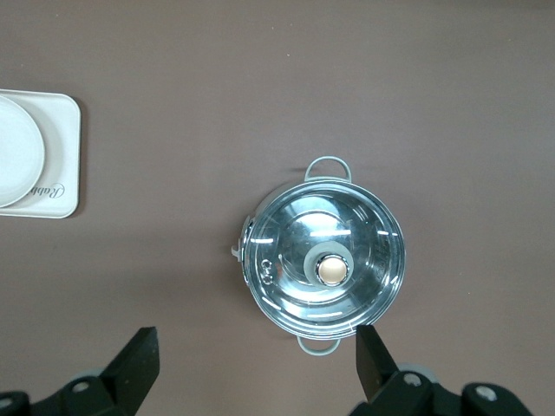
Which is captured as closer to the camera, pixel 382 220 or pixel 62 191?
pixel 382 220

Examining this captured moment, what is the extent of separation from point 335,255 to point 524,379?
541 mm

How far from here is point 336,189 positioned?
493 millimetres

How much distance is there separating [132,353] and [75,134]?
0.59m

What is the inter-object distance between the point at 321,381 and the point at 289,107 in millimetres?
526

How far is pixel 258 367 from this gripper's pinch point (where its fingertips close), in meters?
0.54

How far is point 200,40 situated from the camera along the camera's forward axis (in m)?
0.59

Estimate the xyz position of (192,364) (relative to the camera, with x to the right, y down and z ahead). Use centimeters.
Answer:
(-16.5, 29.5, 63.4)

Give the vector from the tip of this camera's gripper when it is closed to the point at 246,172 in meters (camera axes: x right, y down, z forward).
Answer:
(-0.049, -0.128, 0.449)

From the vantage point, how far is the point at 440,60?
0.61m

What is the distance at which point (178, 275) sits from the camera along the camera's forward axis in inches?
24.45

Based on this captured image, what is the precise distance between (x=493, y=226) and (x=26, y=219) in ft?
2.86

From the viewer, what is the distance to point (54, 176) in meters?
0.59

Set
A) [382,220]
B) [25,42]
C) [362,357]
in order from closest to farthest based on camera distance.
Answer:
[362,357] < [382,220] < [25,42]

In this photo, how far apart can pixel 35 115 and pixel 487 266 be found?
0.88m

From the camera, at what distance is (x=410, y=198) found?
24.78 inches

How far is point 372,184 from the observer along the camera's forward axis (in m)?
0.62

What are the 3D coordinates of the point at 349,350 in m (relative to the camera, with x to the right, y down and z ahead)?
(0.136, 0.273, 0.645)

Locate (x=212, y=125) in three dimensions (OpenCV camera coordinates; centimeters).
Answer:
(-12.2, -15.2, 60.5)

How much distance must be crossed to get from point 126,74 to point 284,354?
593 millimetres

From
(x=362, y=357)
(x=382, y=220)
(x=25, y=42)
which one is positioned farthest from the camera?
(x=25, y=42)

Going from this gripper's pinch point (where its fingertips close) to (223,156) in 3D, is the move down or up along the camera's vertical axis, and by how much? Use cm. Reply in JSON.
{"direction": "up", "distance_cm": 15.6}

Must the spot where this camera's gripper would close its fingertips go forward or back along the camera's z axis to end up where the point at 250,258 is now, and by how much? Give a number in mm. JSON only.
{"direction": "forward", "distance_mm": 338}

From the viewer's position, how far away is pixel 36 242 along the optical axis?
60.6 cm

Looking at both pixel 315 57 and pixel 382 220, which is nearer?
pixel 382 220

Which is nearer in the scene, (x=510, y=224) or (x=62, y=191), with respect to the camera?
(x=62, y=191)

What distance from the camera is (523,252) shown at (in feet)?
2.12
